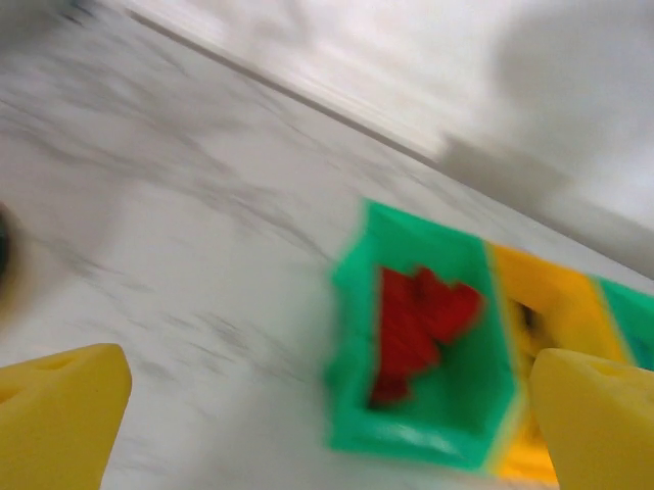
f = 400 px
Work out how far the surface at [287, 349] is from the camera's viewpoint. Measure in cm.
31.2 cm.
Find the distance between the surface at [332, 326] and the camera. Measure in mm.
Estimated at 339 mm.
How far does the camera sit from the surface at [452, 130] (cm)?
About 52.2 cm.
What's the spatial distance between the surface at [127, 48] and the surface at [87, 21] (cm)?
Roughly 6.1 cm.
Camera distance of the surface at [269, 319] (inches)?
12.7 in.
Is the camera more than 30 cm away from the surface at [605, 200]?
yes
